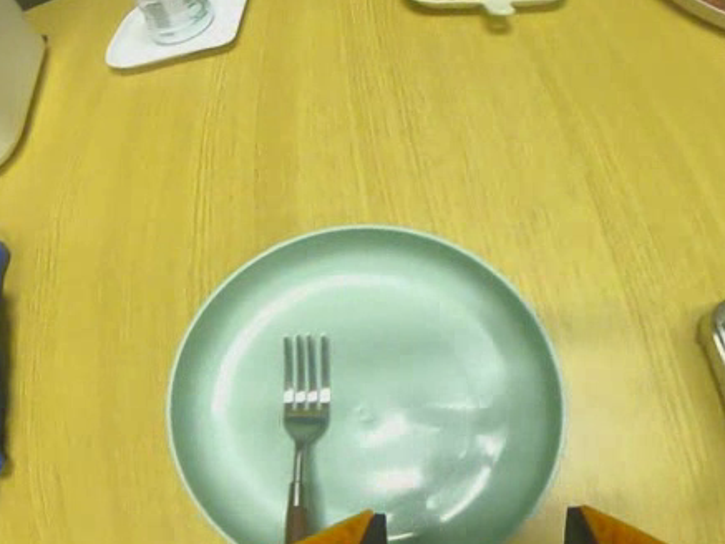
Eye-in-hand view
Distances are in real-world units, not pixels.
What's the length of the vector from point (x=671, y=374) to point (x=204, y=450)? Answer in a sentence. The actual distance between point (x=671, y=374) and point (x=204, y=450) is close to 0.255 m.
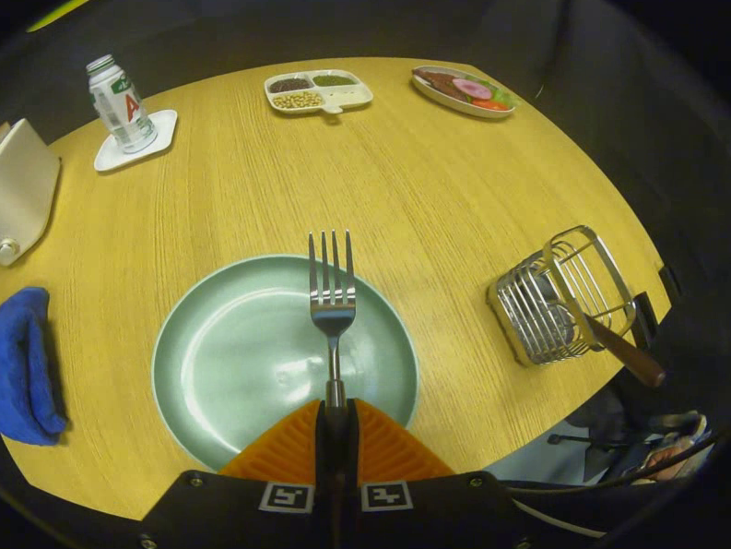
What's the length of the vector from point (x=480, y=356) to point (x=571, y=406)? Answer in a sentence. The actual distance between point (x=480, y=356) and point (x=571, y=406) is close to 0.135 m.
